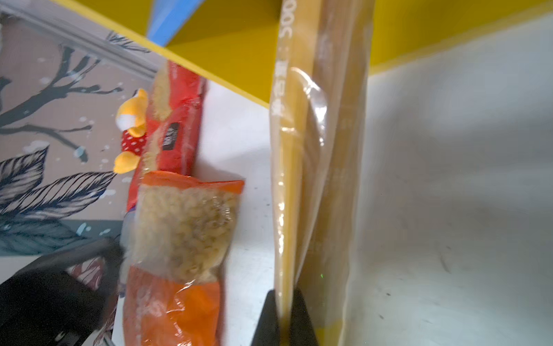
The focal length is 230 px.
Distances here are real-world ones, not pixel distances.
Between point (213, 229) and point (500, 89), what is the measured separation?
0.953 ft

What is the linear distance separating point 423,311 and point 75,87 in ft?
2.92

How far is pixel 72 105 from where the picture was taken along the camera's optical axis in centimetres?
65.6

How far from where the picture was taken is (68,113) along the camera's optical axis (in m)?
0.65

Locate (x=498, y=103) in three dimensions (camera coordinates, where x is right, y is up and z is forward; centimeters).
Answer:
(13.2, 3.9, 13.3)

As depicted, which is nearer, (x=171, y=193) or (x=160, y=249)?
(x=160, y=249)

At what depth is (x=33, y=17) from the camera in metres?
0.60

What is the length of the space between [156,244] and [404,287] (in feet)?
0.94

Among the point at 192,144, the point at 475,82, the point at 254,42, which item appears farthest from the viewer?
the point at 192,144

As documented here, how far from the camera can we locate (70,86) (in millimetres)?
658

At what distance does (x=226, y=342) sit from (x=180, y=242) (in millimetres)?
122

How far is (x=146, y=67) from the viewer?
771 millimetres

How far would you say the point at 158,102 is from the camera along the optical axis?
52.6 centimetres

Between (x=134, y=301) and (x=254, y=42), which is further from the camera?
(x=134, y=301)

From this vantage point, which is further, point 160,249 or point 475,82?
point 160,249

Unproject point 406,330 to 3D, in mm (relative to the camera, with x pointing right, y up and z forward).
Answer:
(84, -95, 149)

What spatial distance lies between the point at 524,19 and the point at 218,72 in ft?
0.74

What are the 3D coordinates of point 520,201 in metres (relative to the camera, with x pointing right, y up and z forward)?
(0.131, -0.014, 0.121)

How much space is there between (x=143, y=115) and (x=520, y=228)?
2.321 ft

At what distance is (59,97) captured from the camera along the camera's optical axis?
2.100ft

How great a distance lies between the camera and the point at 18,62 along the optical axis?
0.59m

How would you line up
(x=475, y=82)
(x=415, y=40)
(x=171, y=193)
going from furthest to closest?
(x=171, y=193)
(x=415, y=40)
(x=475, y=82)

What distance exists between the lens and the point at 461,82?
149mm
